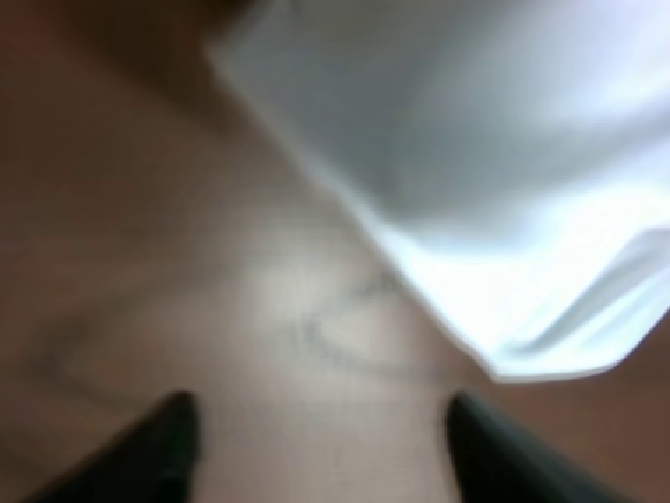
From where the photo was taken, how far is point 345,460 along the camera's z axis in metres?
0.223

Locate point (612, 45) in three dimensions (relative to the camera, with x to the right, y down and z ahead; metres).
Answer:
(0.101, -0.075, 0.167)

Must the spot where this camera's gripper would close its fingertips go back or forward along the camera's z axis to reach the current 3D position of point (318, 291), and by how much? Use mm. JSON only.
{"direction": "forward", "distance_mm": 94}

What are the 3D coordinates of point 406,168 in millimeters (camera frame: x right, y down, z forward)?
(27, -32, 175)

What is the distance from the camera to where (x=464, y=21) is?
15.9cm

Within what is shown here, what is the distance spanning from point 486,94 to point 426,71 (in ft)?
0.080

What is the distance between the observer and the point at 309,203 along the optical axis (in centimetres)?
17.5

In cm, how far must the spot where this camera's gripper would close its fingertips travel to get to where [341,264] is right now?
9.5

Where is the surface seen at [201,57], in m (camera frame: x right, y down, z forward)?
(-0.046, -0.066, 0.153)

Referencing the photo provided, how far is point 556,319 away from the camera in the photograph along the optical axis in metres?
0.207

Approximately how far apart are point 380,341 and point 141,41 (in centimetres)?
14.8

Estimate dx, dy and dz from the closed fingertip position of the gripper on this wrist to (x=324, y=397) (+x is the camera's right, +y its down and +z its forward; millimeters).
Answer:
(-2, 33, 113)

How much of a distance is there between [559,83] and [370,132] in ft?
0.239

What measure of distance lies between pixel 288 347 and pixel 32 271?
0.106 meters

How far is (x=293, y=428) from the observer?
0.213 metres

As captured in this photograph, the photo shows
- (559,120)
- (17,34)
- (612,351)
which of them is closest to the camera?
(17,34)

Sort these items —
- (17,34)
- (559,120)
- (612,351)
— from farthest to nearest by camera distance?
(612,351) > (559,120) > (17,34)

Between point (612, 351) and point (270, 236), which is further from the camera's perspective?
point (612, 351)

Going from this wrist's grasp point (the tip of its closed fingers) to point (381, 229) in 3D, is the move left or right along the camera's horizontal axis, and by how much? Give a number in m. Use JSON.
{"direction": "right", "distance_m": 0.022}

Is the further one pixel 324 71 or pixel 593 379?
pixel 593 379

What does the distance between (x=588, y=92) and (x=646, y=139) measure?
34 mm

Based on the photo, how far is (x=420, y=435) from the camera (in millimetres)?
223

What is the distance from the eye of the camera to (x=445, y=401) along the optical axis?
21.7 cm

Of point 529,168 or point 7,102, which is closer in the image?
point 7,102

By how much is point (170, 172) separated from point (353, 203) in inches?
2.73

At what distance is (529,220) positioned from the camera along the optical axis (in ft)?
0.618

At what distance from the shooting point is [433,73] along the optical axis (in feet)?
0.536
